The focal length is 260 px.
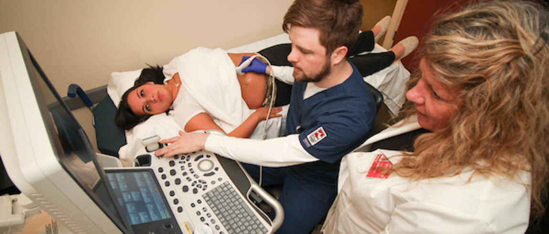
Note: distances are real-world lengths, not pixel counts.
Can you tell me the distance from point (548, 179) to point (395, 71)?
1307 mm

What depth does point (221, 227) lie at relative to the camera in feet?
2.74

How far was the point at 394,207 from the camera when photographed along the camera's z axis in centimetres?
76

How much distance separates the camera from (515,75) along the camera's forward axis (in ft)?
1.88

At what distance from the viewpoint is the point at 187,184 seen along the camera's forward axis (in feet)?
3.11

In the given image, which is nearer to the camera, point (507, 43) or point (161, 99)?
point (507, 43)

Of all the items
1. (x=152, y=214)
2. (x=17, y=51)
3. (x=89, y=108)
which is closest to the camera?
(x=17, y=51)

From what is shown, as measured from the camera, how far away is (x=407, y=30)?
2.53m

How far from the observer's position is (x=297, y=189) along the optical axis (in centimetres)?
122

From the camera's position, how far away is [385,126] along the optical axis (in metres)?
2.11

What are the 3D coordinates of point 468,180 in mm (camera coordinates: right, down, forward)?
(490, 160, 646)

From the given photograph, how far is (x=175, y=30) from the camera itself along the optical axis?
1754 mm

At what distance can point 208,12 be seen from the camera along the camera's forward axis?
1791mm

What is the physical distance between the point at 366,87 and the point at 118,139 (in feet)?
4.59

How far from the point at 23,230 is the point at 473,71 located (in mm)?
1282

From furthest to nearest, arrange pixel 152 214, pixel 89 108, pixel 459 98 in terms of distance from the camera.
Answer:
pixel 89 108 > pixel 152 214 > pixel 459 98

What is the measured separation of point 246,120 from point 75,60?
44.1 inches

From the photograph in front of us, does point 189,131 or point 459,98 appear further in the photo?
point 189,131

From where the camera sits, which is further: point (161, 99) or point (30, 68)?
point (161, 99)

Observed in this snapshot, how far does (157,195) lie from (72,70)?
1.25 meters

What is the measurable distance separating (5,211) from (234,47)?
166 cm

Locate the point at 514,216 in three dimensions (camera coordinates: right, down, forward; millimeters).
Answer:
(572, 237, 610)

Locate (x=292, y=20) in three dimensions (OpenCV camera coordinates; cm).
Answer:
(7, -40, 106)
